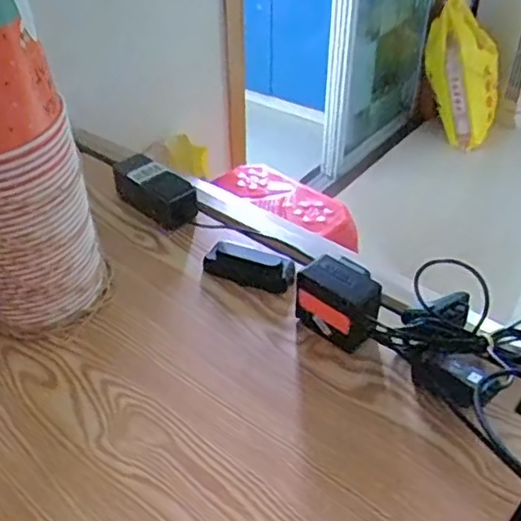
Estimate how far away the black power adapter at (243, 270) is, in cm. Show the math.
Endpoints: (204, 256), (293, 280)
True span ≈ 11.1 cm
Span in pixels = sqrt((293 - 204)^2 + (280 - 256)^2) = 92 px
Focal length ≈ 610 px
Depth = focal length * true span / span in pixels = 610 * 11.1 / 92 = 73.6 cm
